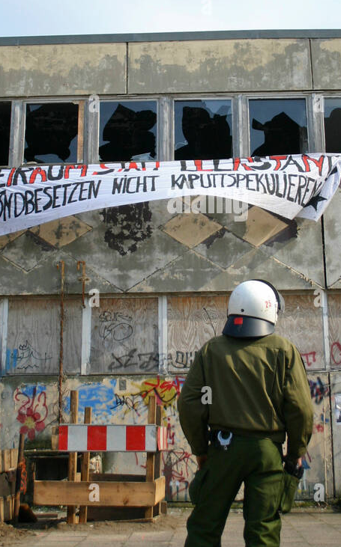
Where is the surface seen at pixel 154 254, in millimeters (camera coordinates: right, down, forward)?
(-242, -294, 12828)

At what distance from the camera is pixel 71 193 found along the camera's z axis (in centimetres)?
1269

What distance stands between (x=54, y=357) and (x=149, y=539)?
15.0 ft

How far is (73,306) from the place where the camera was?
12859mm

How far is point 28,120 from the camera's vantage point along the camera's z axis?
44.9ft

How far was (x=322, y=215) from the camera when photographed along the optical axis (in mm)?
12838

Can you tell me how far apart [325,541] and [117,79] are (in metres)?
8.14

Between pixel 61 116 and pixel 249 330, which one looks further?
pixel 61 116

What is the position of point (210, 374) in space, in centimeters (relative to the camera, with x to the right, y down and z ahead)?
(25, 63, 519)

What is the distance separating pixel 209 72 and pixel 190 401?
9.31m

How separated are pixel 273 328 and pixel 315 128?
8.65 m

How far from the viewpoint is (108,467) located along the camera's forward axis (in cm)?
1243

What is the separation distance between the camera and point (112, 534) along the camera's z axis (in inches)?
364

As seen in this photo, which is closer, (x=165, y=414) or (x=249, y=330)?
(x=249, y=330)

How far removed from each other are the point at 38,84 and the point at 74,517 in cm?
716

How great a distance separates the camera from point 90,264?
42.3 ft

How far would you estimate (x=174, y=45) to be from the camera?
13618 mm

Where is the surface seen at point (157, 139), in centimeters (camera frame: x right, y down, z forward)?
(-22, -219, 1340)

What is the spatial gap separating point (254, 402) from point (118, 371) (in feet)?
25.6

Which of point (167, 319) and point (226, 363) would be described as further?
point (167, 319)

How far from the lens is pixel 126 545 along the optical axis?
329 inches
